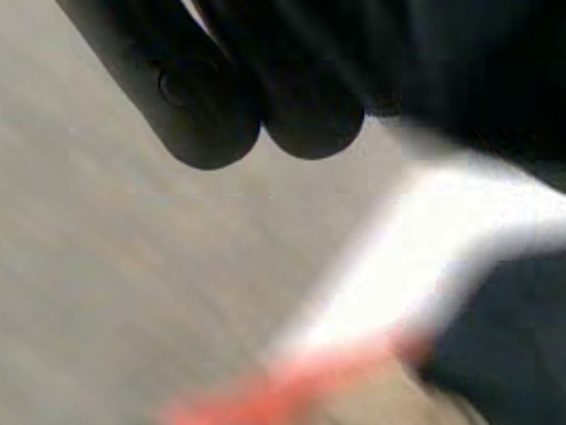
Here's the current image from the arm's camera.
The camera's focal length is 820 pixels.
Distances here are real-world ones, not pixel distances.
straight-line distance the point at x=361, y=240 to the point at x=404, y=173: 70 mm
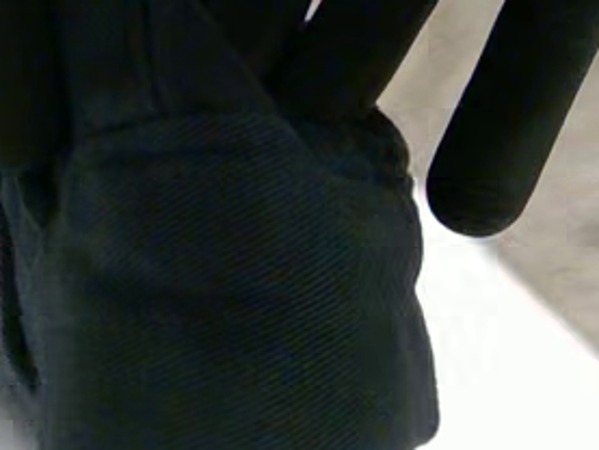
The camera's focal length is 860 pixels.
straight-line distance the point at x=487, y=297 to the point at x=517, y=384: 84 mm
